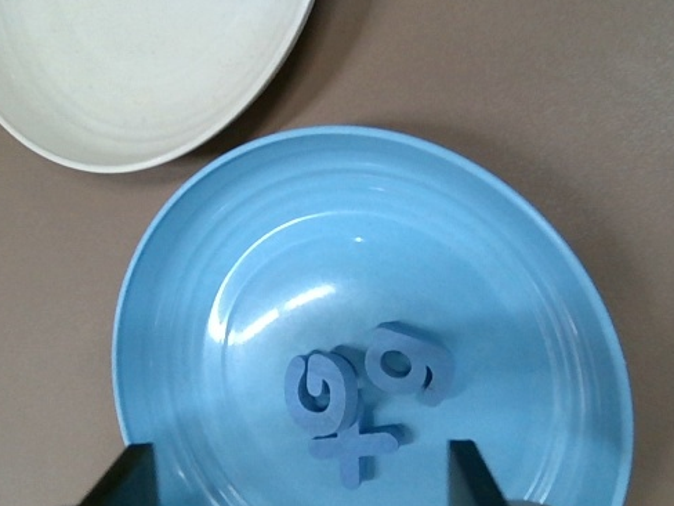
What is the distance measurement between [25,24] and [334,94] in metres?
0.16

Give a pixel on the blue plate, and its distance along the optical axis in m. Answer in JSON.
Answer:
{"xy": [213, 284], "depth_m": 0.228}

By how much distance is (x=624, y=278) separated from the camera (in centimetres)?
17.6

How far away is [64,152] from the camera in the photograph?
9.16 inches

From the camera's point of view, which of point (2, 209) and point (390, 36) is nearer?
point (390, 36)

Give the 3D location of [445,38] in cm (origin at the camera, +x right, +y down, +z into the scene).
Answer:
(3.9, -7.6, 19.0)

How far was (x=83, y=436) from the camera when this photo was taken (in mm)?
277

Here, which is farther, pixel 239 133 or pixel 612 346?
pixel 239 133

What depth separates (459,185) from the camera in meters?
0.17

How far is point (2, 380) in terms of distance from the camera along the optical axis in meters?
0.29

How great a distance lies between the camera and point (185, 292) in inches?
9.02

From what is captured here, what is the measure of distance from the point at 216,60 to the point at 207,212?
64mm

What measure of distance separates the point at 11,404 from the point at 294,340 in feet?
0.61

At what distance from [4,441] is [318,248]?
22.9 centimetres

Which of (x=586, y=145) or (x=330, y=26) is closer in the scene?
(x=586, y=145)

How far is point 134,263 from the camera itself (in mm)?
219

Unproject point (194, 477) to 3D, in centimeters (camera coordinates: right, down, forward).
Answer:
(-6.3, 9.9, 23.3)

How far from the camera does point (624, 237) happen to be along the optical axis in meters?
0.17
